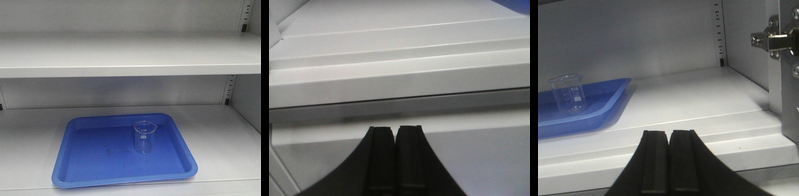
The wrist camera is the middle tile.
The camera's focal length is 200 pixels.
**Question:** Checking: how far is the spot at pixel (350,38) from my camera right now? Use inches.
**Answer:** 8.3

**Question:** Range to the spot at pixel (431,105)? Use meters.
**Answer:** 0.184

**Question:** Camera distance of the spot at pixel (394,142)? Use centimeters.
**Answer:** 9.7

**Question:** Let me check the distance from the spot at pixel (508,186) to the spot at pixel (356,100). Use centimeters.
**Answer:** 21.7

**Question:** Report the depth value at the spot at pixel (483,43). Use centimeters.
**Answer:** 18.0

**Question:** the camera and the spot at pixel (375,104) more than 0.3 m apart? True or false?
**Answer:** false

